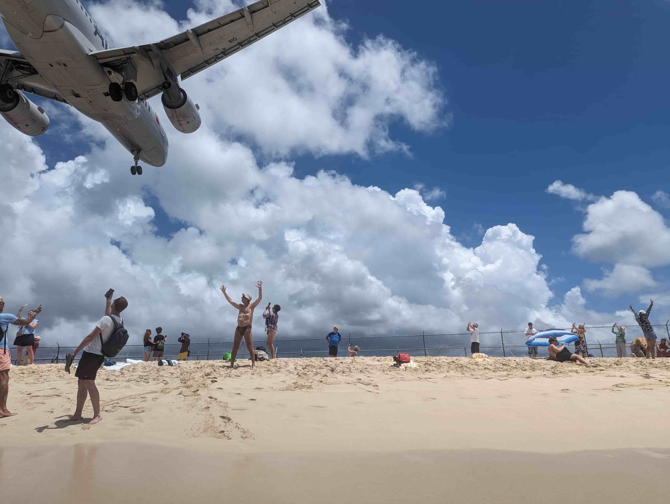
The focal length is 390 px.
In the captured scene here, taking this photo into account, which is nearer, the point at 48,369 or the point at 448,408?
the point at 448,408

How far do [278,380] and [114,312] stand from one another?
11.4 ft

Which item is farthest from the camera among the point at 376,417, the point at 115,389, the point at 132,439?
the point at 115,389

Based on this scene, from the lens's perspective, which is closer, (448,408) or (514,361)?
(448,408)

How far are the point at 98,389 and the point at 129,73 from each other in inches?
371

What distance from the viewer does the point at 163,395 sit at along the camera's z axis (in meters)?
6.11

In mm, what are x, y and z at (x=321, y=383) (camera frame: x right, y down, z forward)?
(-247, 2419, 7148)

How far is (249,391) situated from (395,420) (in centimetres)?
285

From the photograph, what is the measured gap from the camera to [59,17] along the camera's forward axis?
9758 millimetres

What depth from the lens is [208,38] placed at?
1294 centimetres

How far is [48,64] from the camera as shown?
1073cm

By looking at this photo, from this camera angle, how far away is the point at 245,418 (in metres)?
4.71

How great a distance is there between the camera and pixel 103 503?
243 centimetres

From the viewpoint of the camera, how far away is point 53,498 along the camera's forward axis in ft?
8.20

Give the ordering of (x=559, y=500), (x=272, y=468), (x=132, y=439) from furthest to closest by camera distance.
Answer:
(x=132, y=439) → (x=272, y=468) → (x=559, y=500)

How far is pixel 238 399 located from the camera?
5.77 m

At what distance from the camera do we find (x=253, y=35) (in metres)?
13.8

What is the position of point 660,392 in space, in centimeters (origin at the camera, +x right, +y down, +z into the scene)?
(499, 216, 598)

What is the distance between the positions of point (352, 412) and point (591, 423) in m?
2.72

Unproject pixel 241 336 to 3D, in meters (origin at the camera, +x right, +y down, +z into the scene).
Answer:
(-2.13, 1.93, 8.88)

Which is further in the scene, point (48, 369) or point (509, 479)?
point (48, 369)

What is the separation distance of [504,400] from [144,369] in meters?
7.79

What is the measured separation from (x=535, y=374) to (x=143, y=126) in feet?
48.0
